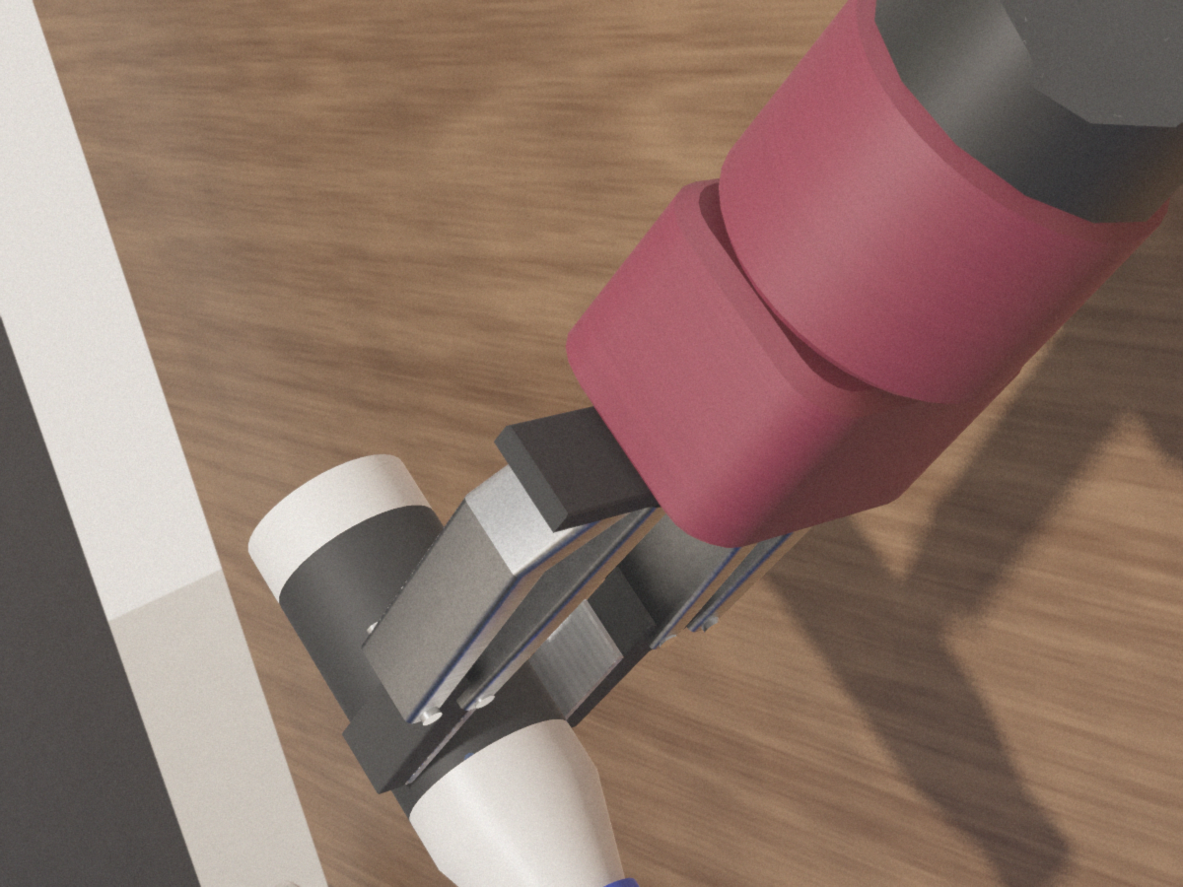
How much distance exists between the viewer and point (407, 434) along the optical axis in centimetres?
97.0

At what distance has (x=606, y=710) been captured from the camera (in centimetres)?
92.3

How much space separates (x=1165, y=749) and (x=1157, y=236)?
0.474ft

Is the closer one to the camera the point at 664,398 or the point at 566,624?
the point at 664,398

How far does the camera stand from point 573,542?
1.658 feet

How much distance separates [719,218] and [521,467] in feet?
0.195

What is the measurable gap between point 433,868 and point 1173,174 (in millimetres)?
725

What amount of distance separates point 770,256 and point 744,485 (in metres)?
0.044

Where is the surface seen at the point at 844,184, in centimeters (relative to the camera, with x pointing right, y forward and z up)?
(4.4, 45.7, 4.5)

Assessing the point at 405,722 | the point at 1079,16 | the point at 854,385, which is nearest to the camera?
the point at 1079,16

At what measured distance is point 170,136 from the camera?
104.4 cm

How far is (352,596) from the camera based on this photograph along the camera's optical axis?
1.958 ft

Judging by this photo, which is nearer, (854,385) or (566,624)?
(854,385)

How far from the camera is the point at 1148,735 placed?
673mm

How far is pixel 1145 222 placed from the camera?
1.516 ft

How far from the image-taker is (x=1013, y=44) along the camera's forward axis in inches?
16.97

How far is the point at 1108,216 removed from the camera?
451 mm

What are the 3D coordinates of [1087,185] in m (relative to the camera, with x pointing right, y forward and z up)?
(0.083, 0.444, 0.043)

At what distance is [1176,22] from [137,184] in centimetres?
74.8

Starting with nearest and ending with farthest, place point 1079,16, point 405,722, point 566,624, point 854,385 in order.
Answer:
point 1079,16 < point 854,385 < point 405,722 < point 566,624

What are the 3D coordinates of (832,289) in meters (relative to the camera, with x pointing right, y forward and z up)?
(0.042, 0.465, 0.027)

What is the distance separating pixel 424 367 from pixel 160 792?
318 millimetres
